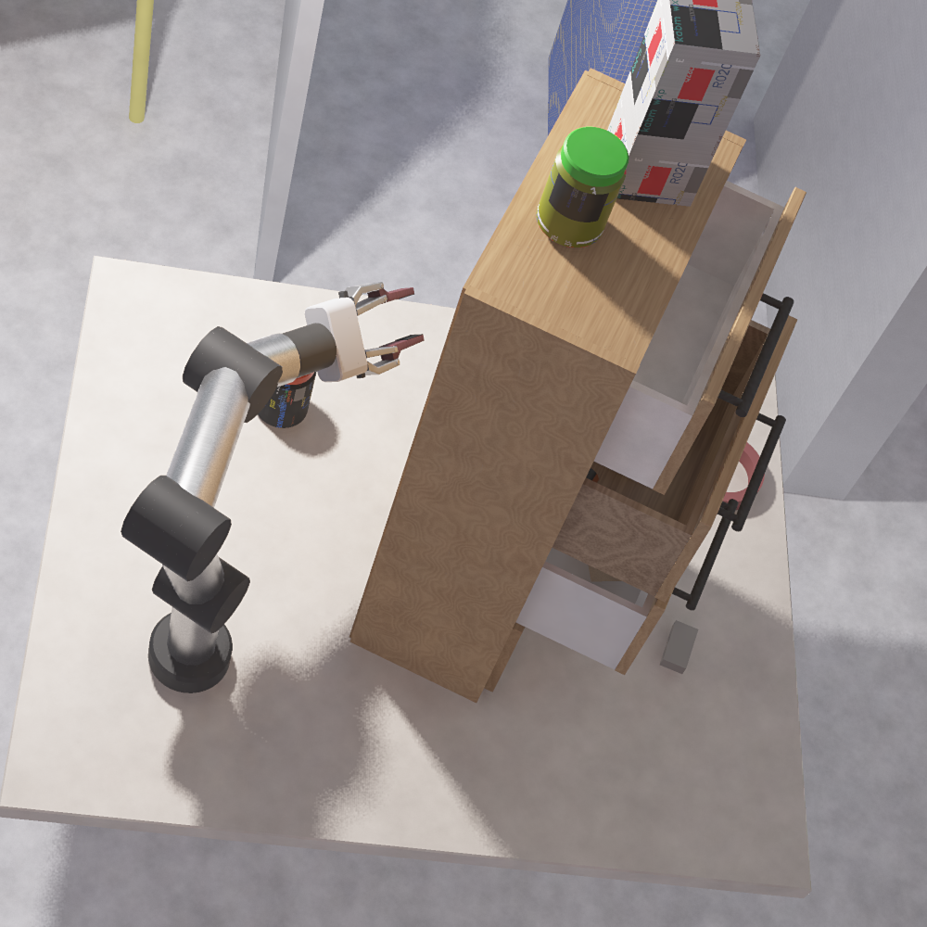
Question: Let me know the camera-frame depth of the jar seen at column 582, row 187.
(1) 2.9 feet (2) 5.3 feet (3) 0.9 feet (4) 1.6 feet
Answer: 2

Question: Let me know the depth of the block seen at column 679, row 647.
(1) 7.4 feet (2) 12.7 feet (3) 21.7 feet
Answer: 1

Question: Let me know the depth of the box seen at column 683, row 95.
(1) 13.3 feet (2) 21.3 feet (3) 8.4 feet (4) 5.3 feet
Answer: 4

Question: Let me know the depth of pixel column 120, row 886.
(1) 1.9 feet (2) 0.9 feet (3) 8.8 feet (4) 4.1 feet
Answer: 3

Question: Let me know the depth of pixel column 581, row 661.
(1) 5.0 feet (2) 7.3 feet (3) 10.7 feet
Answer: 2

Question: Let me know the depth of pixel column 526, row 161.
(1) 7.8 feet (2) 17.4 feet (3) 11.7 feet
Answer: 3

